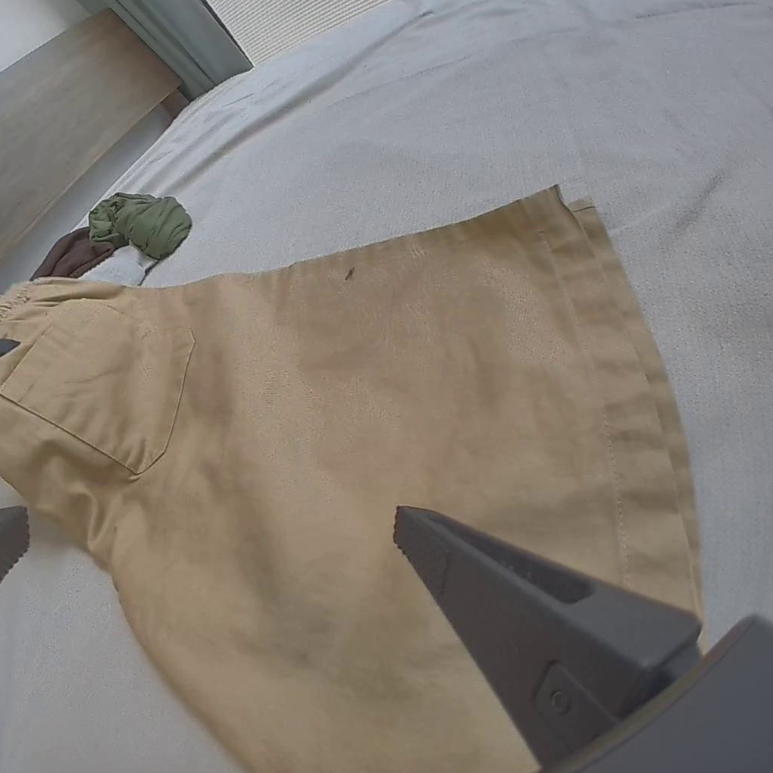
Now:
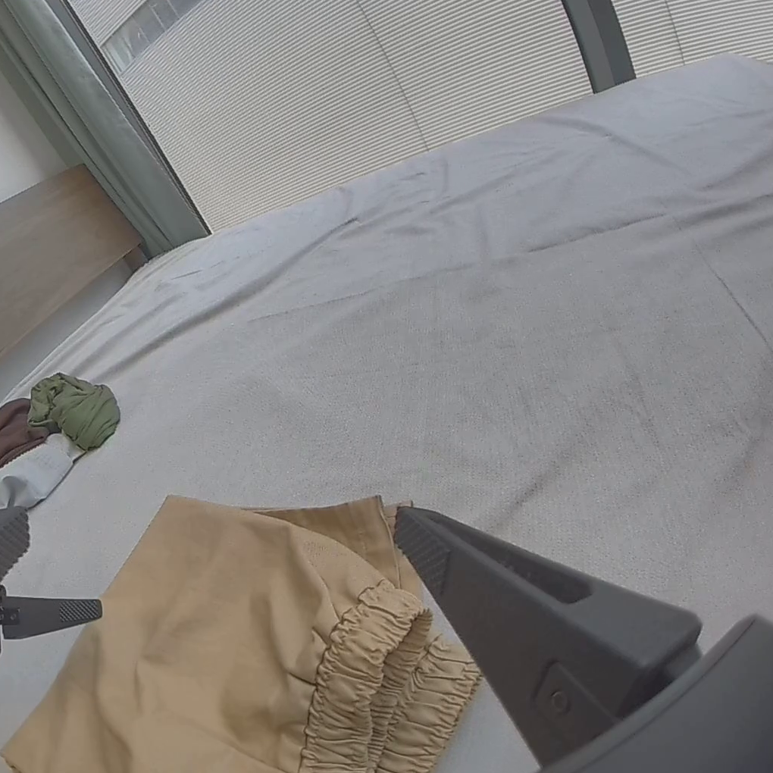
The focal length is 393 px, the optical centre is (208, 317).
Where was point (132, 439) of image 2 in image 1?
[210, 234]
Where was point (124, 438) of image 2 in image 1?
[201, 236]
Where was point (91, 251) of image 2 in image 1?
[128, 97]
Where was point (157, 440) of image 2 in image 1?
[243, 223]
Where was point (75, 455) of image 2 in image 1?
[147, 264]
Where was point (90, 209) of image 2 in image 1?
[122, 54]
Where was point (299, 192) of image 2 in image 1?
[352, 13]
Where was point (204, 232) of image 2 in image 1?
[249, 65]
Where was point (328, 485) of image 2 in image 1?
[478, 206]
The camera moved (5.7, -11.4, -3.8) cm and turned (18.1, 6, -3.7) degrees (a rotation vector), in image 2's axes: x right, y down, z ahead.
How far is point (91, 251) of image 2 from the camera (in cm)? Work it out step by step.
Match in image 1: (128, 97)
Lens distortion: too large to triangulate
Estimated depth ~ 136.0 cm
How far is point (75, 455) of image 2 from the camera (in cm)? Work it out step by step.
Match in image 1: (147, 264)
Lens distortion: too large to triangulate
Estimated depth ~ 53.4 cm
